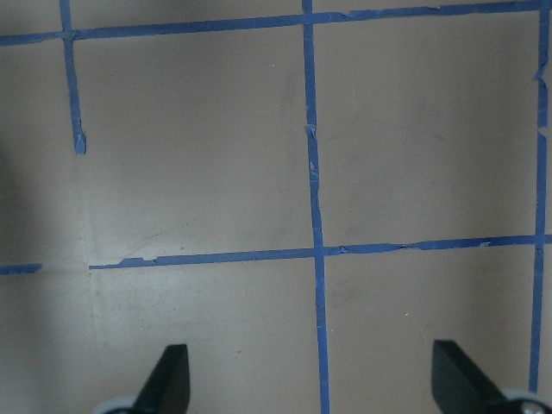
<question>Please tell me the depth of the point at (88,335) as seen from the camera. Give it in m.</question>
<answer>0.444 metres.</answer>
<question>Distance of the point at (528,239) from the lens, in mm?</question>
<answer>425 millimetres.</answer>
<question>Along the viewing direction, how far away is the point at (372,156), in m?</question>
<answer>0.415 metres.</answer>
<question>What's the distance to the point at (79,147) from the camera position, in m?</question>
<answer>0.415 metres.</answer>
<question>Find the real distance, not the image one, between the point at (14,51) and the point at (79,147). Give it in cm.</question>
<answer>11.5 centimetres.</answer>
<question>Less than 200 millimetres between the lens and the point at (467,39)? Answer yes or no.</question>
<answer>No.</answer>
